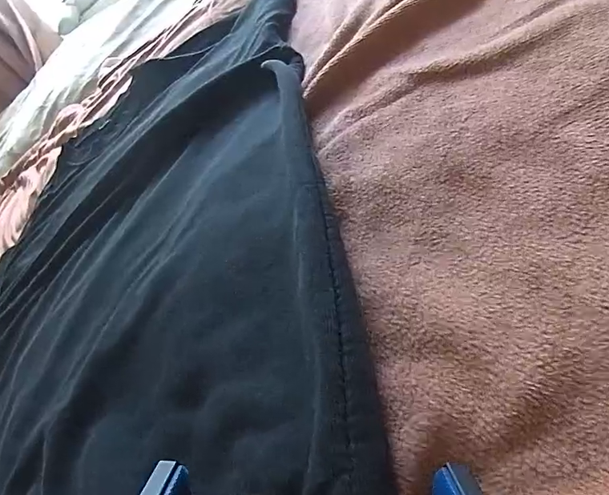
Find the distance between the surface at <438, 452> and the surface at <151, 98>.
54.1 cm.
camera-to-surface at <27, 13> minus camera-to-surface at <438, 452>?
129.4 cm.
From where this photo was taken, how far away is the surface at <41, 92>?
120.5 cm.
What's the distance from my viewpoint to the surface at <415, 378>?
14.0 cm.
